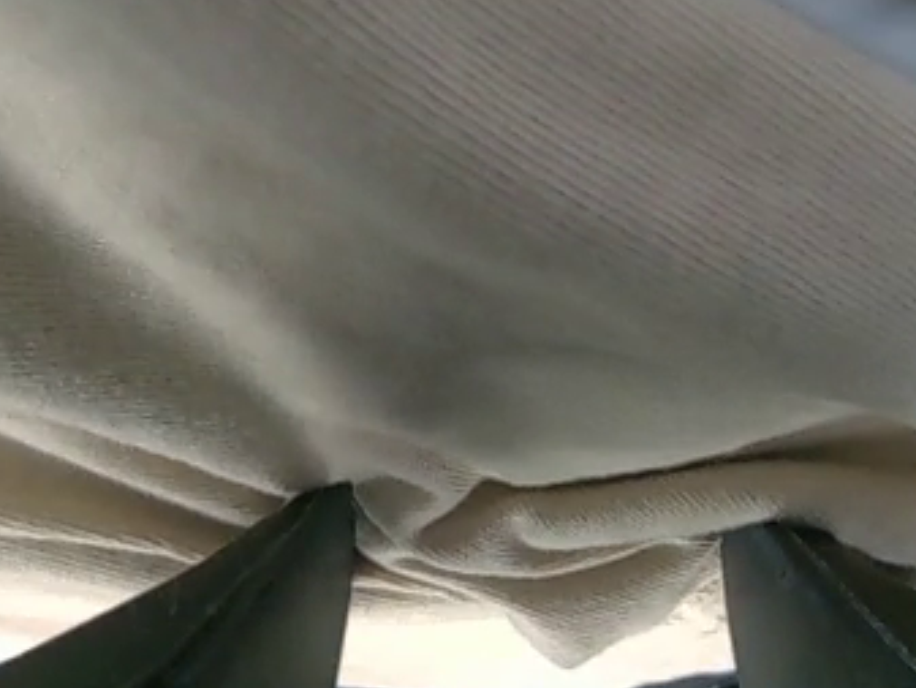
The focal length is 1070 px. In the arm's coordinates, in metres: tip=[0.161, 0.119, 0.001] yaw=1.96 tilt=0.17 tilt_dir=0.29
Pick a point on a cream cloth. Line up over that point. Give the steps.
Cream cloth: at (161, 150)
Going straight down, the gripper lands at: (533, 499)
Error right in the image ≈ -0.030 m
Error up in the image ≈ 0.072 m
Image right, in the arm's axes = (cos(yaw), sin(yaw)) = (cos(1.96), sin(1.96)) = (-0.379, 0.925)
Image up, in the arm's axes = (-sin(yaw), cos(yaw)) = (-0.925, -0.379)
Move = error right * image right + error up * image up = -0.030 * (-0.379, 0.925) + 0.072 * (-0.925, -0.379) = (-0.055, -0.055) m
Goal = tip + move = (0.161, 0.119) + (-0.055, -0.055) = (0.106, 0.064) m
Distance to move = sqrt((-0.055)^2 + (-0.055)^2) = 0.078 m
Lined up already (within 0.02 m)? 0.078 >= 0.02, so no
